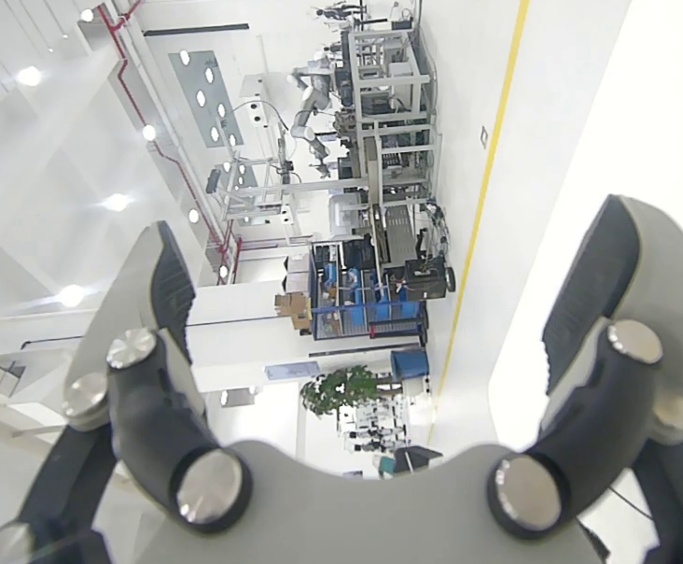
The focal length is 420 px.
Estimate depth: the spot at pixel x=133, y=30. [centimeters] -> 548 centimeters
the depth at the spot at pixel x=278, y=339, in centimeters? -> 621 centimeters
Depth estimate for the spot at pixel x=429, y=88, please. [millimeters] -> 3844 millimeters
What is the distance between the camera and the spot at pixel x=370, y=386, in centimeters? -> 617 centimeters
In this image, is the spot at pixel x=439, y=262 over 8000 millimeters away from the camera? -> no
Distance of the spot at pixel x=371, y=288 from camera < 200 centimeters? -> no
